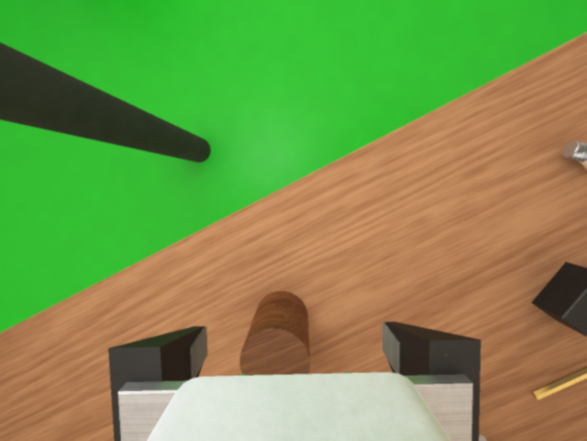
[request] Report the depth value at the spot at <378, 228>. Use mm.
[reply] It's about 266 mm away.
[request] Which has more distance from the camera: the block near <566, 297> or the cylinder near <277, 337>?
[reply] Looks like the block.
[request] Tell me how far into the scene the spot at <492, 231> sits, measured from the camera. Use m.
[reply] Roughly 0.264 m from the viewpoint.
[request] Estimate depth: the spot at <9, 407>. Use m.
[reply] 0.297 m.
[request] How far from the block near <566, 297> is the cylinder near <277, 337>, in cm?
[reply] My estimate is 23.9 cm.
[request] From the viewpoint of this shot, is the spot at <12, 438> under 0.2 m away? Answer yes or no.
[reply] No
